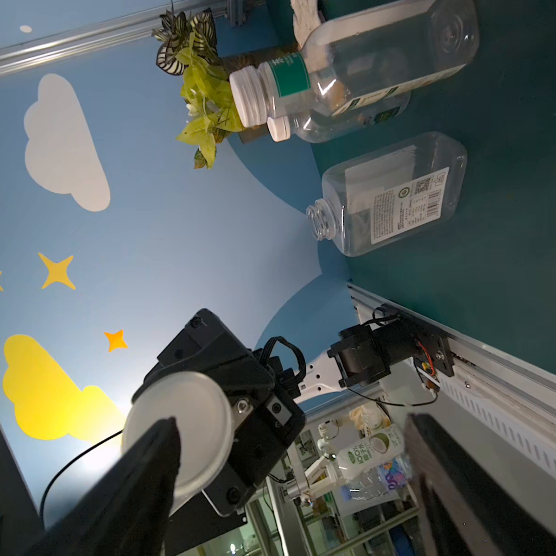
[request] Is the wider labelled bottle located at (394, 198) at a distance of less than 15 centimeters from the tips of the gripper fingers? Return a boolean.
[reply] False
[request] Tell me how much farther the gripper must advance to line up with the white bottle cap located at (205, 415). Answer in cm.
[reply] Roughly 3 centimeters.
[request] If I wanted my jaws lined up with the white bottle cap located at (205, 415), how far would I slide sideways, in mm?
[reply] For the white bottle cap located at (205, 415): 37 millimeters left.
